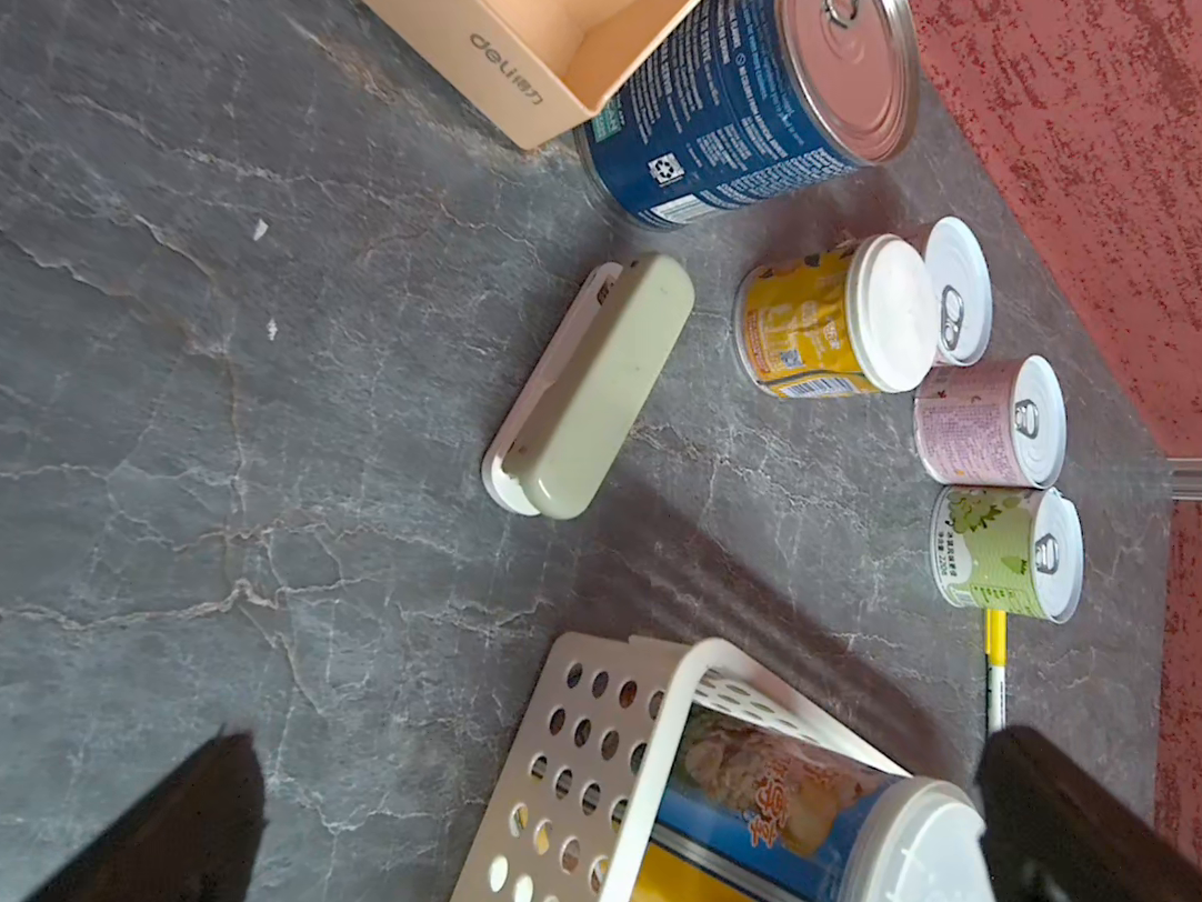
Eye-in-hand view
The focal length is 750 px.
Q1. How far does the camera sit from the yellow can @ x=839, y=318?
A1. 33 centimetres.

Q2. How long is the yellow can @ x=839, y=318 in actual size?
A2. 9 centimetres.

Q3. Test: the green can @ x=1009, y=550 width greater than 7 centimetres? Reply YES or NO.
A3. YES.

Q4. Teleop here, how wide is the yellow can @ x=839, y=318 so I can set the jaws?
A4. 6 centimetres.

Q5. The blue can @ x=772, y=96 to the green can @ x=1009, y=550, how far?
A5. 33 centimetres.

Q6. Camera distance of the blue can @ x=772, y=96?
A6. 25 centimetres.

